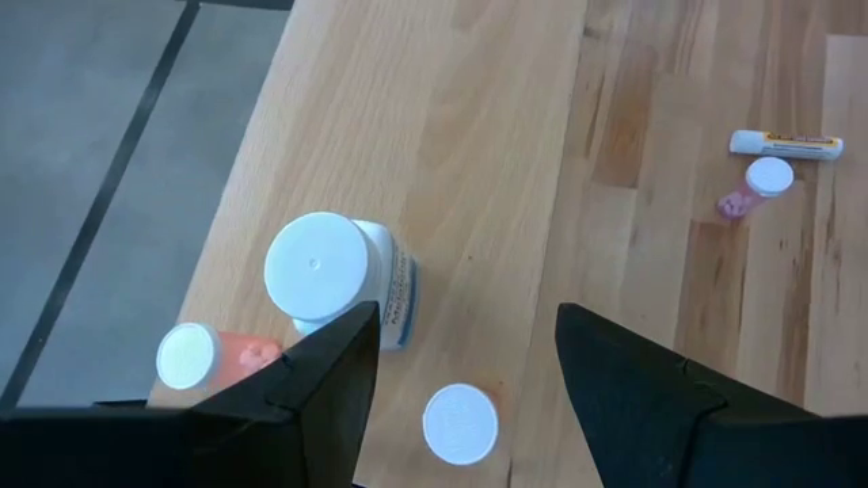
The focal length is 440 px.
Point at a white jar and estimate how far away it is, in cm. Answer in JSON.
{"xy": [339, 265], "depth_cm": 15.1}
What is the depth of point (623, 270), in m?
0.356
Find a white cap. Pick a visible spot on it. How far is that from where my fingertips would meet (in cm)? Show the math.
Where the fingertips would meet: at (477, 324), depth ≈ 11.0 cm
White cap: at (459, 418), depth ≈ 15.0 cm
Ahead = object depth - fingertip depth = 15.0 - 11.0 = 4.0 cm
Right of the fingertips ≈ -0.2 cm
Down from the fingertips ≈ 3.9 cm
Straight-line distance = √(ahead² + right² + down²) = √(4.0² + (-0.2)² + 3.9²) = 5.6 cm
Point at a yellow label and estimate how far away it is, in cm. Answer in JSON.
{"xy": [773, 137], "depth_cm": 34.9}
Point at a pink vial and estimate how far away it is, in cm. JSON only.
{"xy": [769, 176], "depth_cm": 29.7}
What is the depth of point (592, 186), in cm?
38.0
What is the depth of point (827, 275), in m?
0.328
